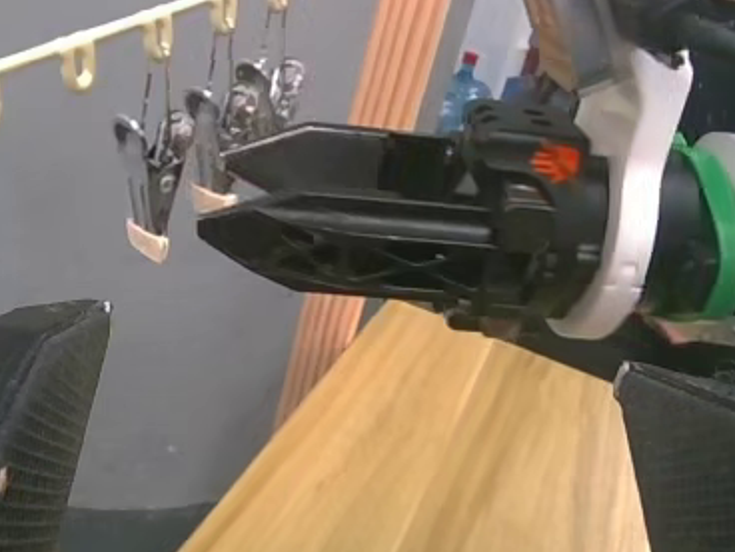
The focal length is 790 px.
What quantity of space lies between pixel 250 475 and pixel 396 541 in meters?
0.10

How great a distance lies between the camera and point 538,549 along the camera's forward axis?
0.45m

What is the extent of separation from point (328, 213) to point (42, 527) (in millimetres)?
122

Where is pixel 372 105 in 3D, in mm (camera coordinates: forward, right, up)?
(605, 3, 128)

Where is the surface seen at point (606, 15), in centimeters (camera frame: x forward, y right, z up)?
(18.7, 5.5, 6.0)

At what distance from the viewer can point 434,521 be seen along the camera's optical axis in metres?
0.46

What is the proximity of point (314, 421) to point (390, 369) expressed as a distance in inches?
3.85

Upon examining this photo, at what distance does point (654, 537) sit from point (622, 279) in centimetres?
11.5

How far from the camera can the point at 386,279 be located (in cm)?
19.7

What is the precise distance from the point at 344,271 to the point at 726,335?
12.2 centimetres

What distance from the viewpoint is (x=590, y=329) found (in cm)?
21.4

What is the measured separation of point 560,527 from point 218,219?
0.36 m

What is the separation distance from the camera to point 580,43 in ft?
0.62

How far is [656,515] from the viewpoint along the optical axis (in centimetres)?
9.8

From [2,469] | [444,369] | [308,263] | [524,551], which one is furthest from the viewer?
[444,369]

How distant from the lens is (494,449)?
21.04 inches

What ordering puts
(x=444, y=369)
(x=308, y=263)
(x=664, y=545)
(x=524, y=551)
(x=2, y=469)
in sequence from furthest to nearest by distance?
(x=444, y=369), (x=524, y=551), (x=308, y=263), (x=664, y=545), (x=2, y=469)

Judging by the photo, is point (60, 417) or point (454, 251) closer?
point (60, 417)

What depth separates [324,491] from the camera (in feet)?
1.54

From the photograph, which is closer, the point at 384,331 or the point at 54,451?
the point at 54,451

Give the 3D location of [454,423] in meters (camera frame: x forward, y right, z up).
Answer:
(0.555, 0.061, -0.105)

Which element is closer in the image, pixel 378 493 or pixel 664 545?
pixel 664 545

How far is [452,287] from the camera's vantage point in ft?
0.66
